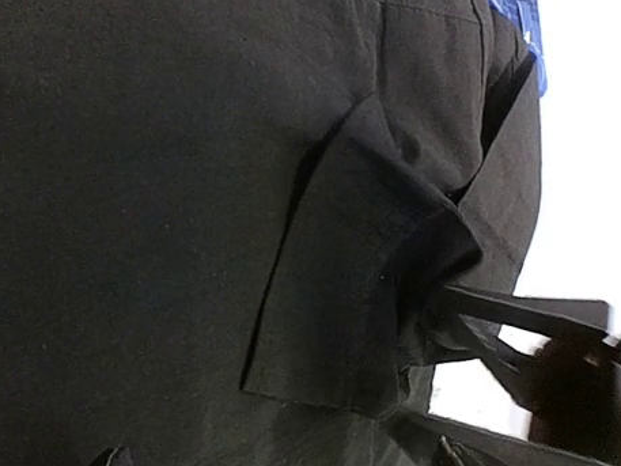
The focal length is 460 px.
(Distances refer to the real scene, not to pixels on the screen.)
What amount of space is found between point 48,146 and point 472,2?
253 mm

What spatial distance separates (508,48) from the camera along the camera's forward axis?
29.0 cm

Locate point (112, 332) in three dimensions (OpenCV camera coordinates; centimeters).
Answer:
(-5.5, 2.8, 11.6)

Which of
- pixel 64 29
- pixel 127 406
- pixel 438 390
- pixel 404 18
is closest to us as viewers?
pixel 64 29

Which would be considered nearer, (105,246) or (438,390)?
(105,246)

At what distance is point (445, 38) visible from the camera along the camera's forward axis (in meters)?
0.235

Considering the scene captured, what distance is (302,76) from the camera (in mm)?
175

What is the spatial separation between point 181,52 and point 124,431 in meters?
0.116

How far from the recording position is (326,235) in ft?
0.608

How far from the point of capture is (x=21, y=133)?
93 mm

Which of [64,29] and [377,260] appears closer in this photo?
[64,29]

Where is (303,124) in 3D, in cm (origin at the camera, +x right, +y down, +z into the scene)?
(-0.2, -4.3, 17.6)

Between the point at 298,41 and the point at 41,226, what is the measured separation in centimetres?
12.1

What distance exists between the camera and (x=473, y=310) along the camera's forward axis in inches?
7.29

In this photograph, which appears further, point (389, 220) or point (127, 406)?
point (389, 220)

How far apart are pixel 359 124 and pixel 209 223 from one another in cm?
9.3

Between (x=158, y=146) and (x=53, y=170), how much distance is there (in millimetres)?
33

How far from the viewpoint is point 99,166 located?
0.365 ft

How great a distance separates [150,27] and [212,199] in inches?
2.24

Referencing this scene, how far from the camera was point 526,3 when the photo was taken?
389 mm

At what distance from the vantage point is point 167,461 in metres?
0.133

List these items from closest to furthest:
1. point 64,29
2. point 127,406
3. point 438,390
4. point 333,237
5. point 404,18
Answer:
point 64,29 → point 127,406 → point 333,237 → point 404,18 → point 438,390

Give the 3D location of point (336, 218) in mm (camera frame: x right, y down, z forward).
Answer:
(11, -6, 188)
